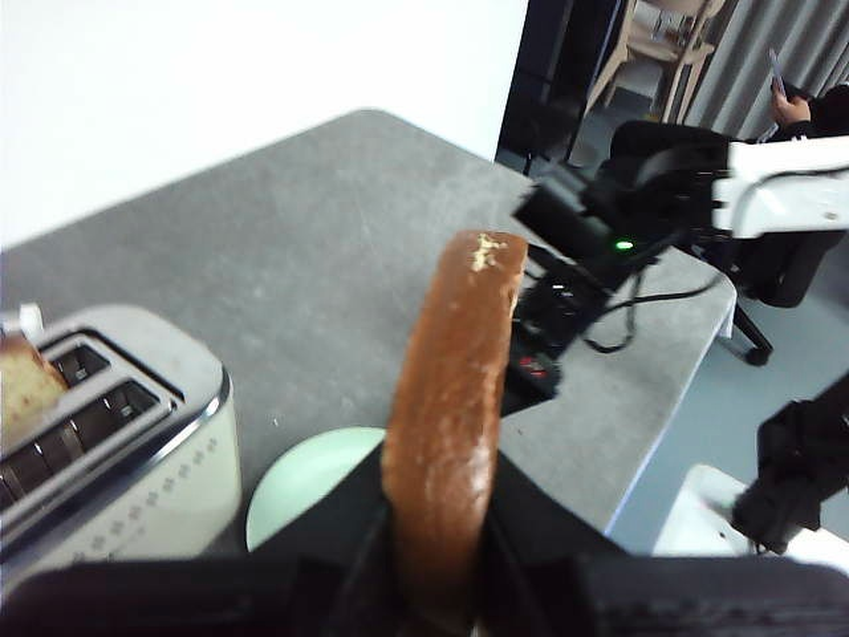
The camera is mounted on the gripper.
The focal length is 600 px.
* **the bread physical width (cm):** 1.7
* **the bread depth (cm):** 8.4
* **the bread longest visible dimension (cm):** 6.3
